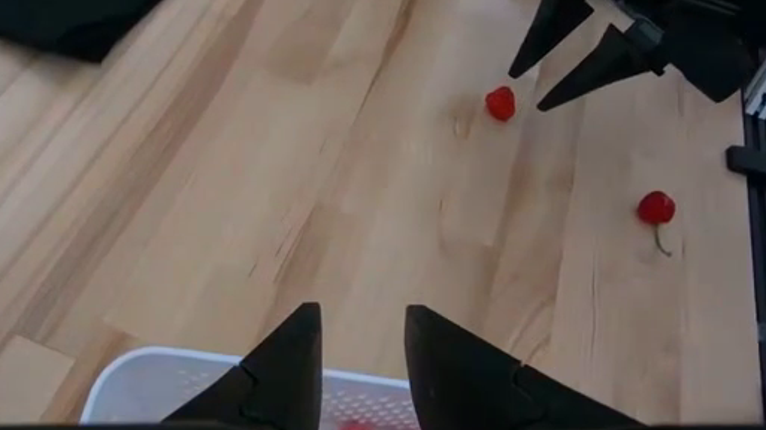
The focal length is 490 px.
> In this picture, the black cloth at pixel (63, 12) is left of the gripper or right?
Left.
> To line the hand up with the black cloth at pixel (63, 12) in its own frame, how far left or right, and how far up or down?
Left 21.9 centimetres and up 10.1 centimetres.
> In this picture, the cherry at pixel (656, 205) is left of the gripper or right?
Right.
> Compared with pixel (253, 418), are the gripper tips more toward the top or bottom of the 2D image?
Top.
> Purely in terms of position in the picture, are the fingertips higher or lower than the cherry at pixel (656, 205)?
Lower.
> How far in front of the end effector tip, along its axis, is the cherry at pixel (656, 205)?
27.0 centimetres.
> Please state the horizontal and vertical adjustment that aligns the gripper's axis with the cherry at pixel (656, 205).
Right 25.4 centimetres and down 4.3 centimetres.
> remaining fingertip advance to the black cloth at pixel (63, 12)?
33.2 centimetres.
